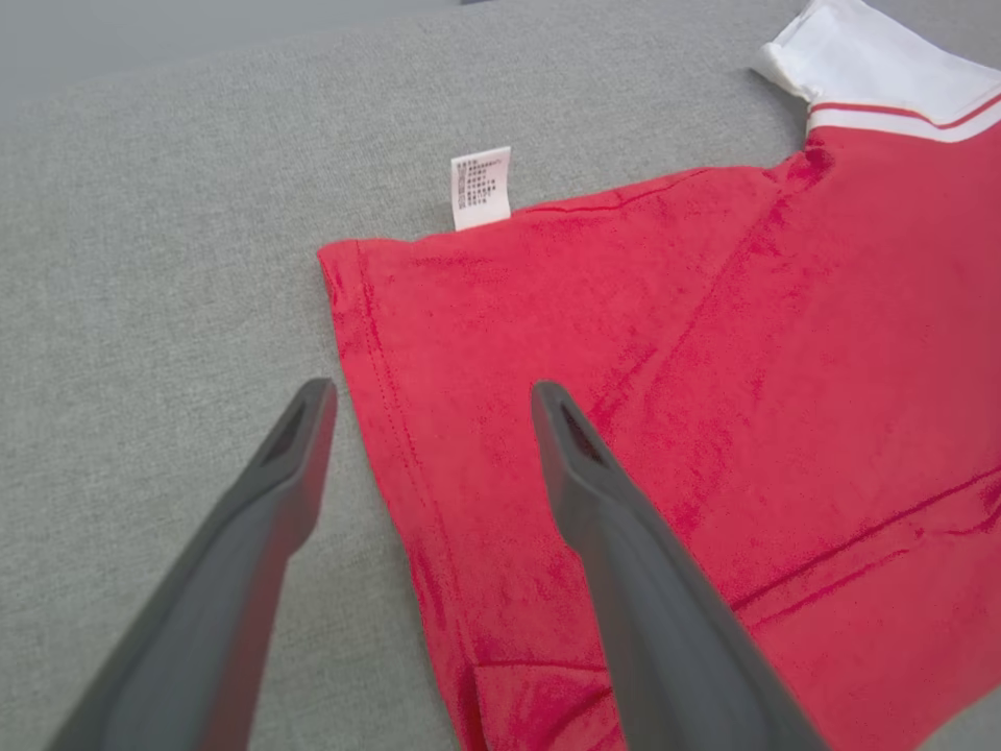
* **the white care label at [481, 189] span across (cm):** 2.6
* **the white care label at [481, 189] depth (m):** 0.228
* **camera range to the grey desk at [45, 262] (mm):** 223
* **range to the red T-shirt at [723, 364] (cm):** 20.9
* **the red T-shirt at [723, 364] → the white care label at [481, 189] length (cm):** 12.8
